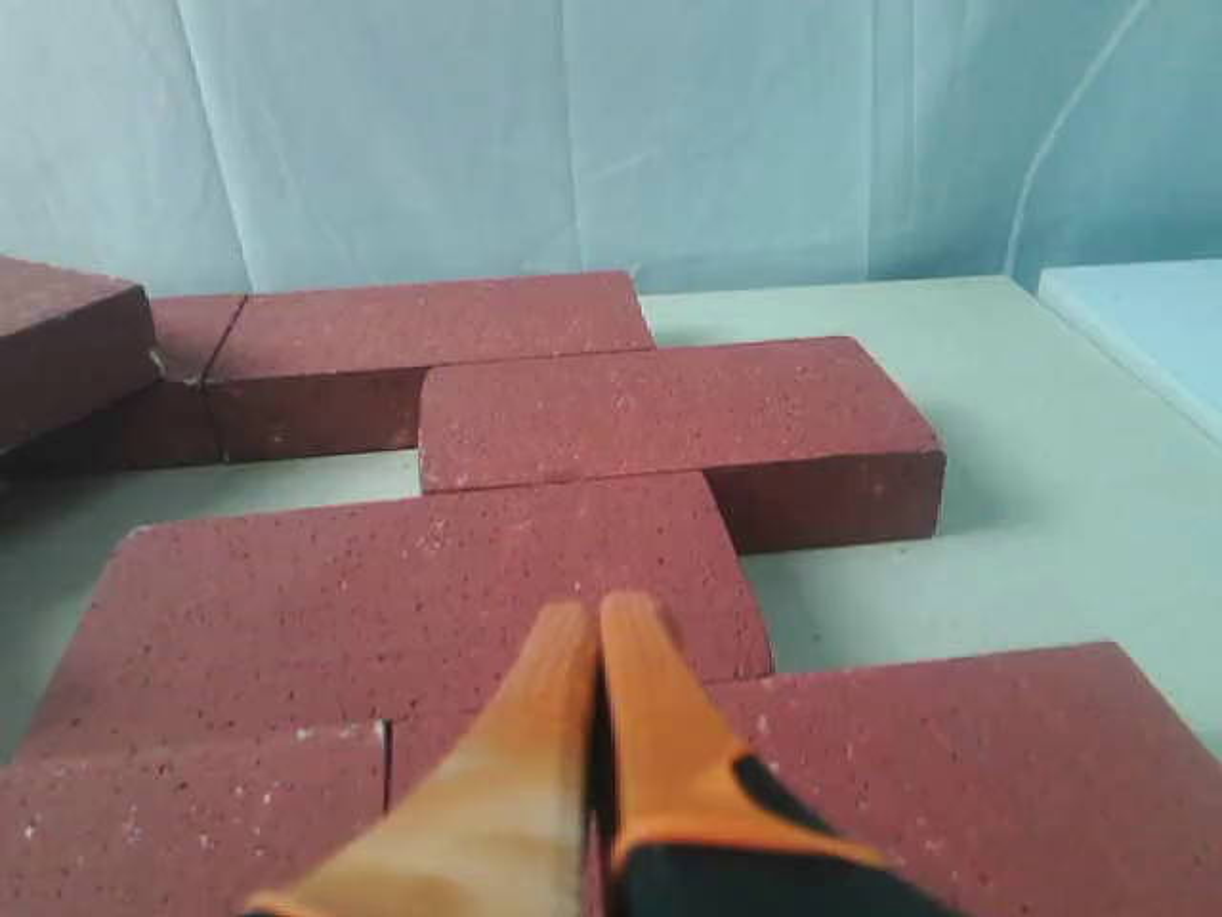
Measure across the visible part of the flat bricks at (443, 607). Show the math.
True span ≈ 23.4 cm
Edges: (72, 643), (745, 578)
Span in the image = √((745 - 72)² + (643 - 578)²) = 676 px
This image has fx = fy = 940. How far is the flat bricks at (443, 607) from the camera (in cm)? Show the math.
Depth = focal length · true span / span in the image = 940 · 23.4 / 676 = 32.5 cm
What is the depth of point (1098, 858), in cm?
24.0
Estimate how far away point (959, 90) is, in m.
0.673
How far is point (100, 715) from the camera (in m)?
0.296
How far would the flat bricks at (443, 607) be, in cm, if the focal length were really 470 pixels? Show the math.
Depth = focal length · true span / span in the image = 470 · 23.4 / 676 = 16.3 cm
